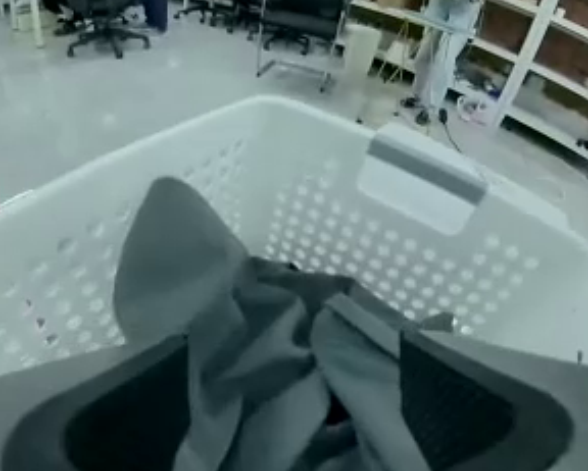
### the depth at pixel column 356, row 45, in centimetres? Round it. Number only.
227

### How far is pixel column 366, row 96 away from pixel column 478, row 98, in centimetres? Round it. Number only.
96

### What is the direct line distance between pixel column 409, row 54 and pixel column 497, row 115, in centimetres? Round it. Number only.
96

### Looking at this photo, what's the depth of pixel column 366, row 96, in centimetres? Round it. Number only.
210

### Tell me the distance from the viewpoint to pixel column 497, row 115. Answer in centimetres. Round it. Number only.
209

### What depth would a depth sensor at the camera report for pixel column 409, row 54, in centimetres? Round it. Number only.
237

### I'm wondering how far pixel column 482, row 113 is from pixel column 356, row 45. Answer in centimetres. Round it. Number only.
120

